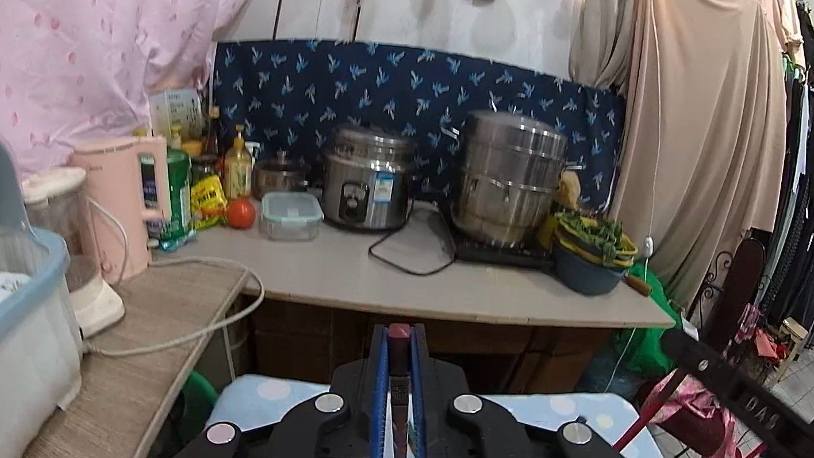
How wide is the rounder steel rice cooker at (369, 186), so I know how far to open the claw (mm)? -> 225 millimeters
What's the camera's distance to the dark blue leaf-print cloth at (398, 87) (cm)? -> 103.7 centimeters
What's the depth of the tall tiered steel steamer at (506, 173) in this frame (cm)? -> 79.4 centimeters
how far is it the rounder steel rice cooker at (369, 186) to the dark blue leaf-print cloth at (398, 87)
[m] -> 0.391 meters
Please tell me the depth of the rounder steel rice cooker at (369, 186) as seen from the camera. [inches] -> 34.2 inches
